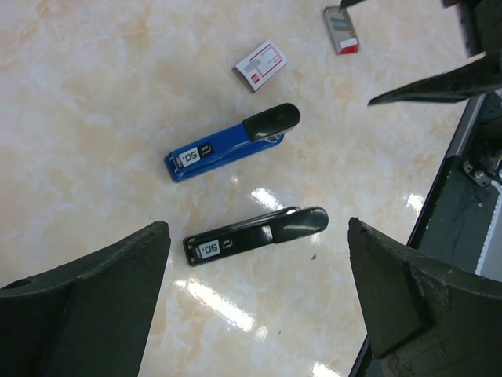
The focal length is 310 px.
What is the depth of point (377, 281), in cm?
10.9
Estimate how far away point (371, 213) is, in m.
0.430
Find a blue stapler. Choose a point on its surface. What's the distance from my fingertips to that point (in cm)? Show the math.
Where the fingertips would meet: at (257, 228), depth ≈ 14.9 cm
Blue stapler: at (259, 133), depth ≈ 31.9 cm
Ahead = object depth − fingertip depth = 31.9 − 14.9 = 17.0 cm
Right of the fingertips ≈ 0.3 cm
Down from the fingertips ≈ -7.7 cm
Total distance = √(ahead² + right² + down²) = √(17.0² + 0.3² + (-7.7)²) = 18.7 cm
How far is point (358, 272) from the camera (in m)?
0.130
